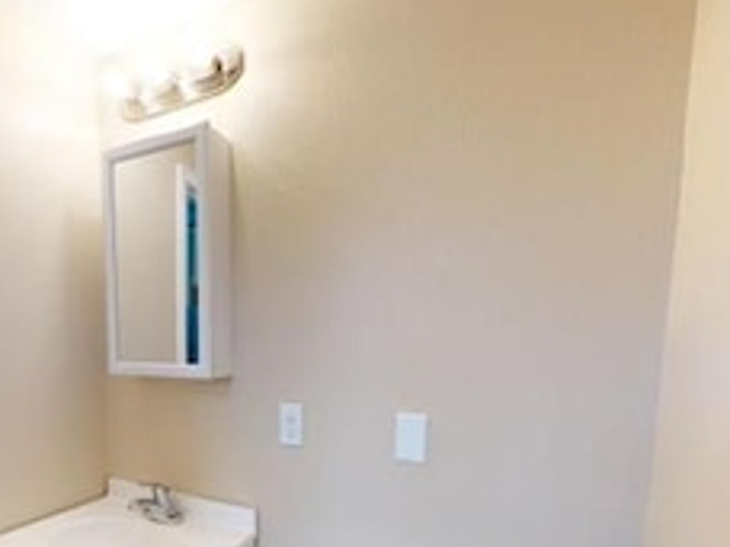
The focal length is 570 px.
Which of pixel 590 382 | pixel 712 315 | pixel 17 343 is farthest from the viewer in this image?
pixel 17 343

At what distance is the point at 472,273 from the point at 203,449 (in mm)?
873

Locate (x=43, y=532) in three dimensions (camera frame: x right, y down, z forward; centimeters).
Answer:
(-90, 72, 132)

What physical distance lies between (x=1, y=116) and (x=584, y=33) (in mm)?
1334

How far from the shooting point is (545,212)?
1.25 meters

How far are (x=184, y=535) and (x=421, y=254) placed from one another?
38.7 inches

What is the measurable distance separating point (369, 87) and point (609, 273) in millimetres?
663

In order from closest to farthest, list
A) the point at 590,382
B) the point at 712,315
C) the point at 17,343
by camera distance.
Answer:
the point at 712,315, the point at 590,382, the point at 17,343

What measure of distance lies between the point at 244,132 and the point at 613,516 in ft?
4.01

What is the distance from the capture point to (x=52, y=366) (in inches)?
58.8

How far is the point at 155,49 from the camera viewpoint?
1.68 meters

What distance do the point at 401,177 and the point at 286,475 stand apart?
781mm

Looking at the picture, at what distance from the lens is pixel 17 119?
148 centimetres

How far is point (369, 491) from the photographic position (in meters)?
1.32

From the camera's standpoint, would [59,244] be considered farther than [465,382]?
Yes

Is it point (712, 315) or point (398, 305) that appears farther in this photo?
point (398, 305)

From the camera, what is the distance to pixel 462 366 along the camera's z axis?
127 centimetres

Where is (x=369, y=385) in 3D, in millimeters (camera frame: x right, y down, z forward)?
(-17, 291, 1347)

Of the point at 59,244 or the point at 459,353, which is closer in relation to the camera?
the point at 459,353

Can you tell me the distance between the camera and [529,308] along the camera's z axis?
124 cm

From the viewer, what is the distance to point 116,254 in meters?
1.58

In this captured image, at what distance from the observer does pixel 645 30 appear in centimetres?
122

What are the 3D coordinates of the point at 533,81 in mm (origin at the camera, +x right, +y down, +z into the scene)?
(290, -335, 1296)
